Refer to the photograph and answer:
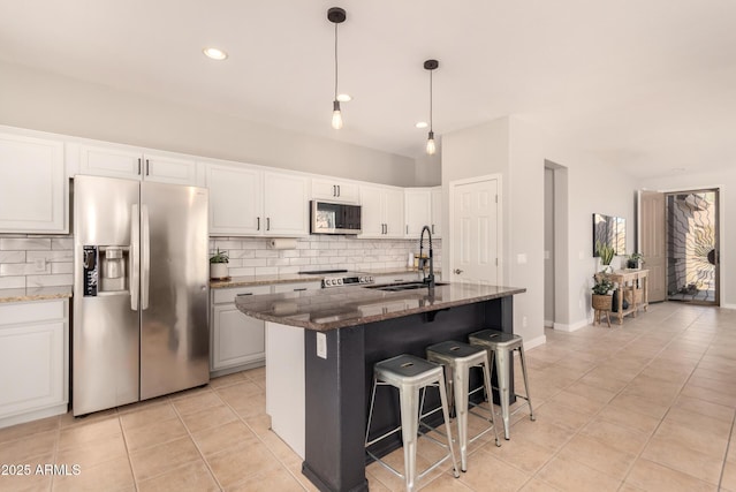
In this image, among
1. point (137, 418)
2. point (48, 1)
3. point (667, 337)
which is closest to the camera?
point (48, 1)

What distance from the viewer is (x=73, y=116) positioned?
3.22m

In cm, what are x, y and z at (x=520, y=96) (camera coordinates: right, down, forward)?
(156, -153, 358)

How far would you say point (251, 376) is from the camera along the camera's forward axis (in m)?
3.54

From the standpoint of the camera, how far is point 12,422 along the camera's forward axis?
2539 millimetres

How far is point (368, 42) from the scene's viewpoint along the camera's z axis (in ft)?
8.66

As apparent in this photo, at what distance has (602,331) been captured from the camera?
522 cm

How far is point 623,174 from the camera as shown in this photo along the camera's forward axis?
703 cm

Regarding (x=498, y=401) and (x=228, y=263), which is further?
(x=228, y=263)

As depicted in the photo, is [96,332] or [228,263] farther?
[228,263]

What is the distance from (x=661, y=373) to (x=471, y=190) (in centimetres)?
272

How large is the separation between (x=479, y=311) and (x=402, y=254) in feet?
10.2

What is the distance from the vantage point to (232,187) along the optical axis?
3.80 meters

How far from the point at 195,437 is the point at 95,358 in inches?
42.8

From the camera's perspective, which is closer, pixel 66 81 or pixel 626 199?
pixel 66 81

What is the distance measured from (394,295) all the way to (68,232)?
2.77m

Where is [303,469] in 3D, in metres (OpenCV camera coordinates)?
(-0.37, 1.26, 1.98)

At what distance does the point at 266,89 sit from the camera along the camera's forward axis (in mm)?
3439

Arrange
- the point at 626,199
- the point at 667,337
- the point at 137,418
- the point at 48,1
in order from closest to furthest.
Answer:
the point at 48,1 → the point at 137,418 → the point at 667,337 → the point at 626,199

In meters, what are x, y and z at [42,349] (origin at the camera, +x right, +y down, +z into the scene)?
(-2.43, 0.77, 2.60)

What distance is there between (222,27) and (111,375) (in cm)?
277

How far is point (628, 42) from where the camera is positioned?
2661 mm

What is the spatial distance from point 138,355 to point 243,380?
0.96 metres
